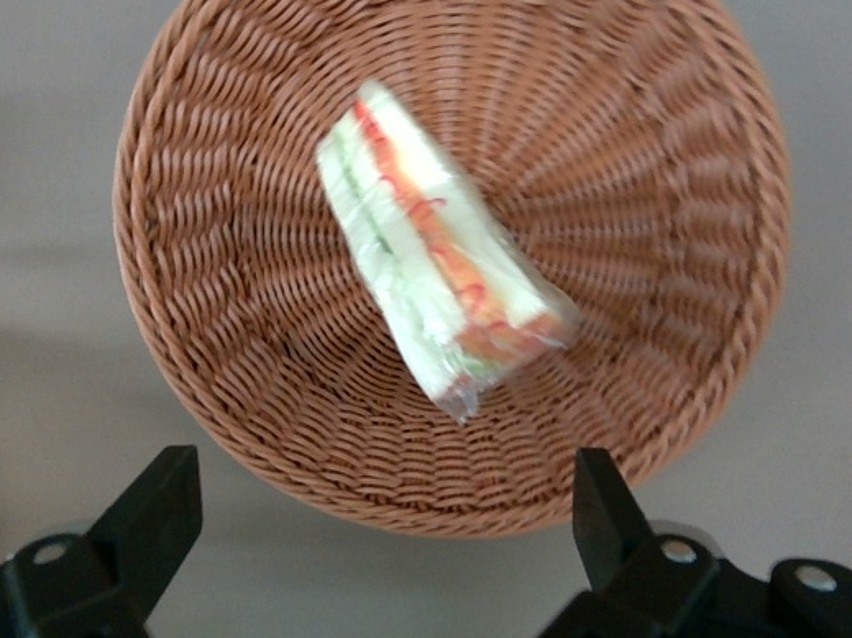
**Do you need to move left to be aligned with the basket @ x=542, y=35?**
no

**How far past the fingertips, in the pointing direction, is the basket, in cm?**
15.2 centimetres

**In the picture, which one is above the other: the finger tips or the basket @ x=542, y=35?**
the basket @ x=542, y=35

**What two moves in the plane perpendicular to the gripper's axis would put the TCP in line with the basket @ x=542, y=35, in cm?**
right by 6.0 centimetres, then up by 12.9 centimetres

